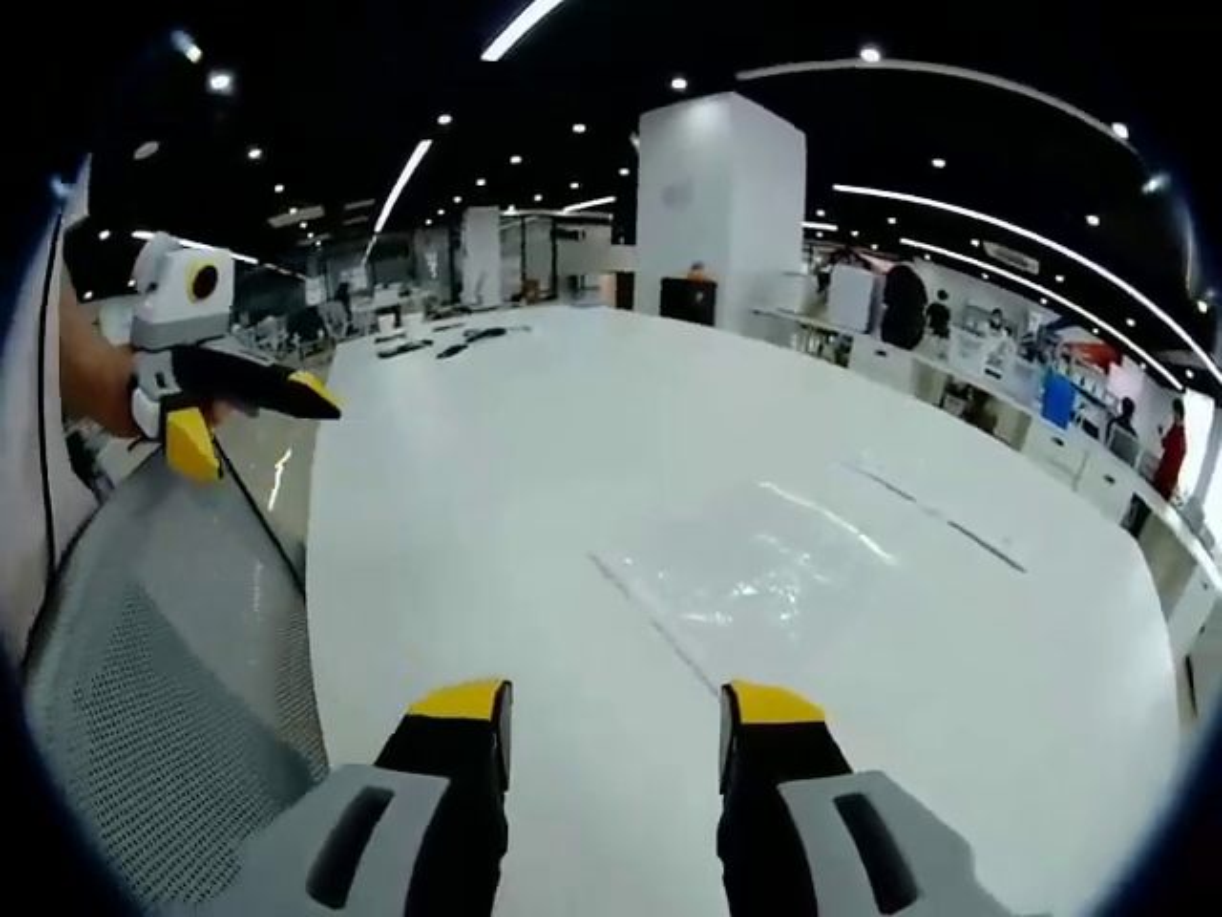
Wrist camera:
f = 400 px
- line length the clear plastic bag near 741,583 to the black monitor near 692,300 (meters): 2.699
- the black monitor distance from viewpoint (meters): 2.557
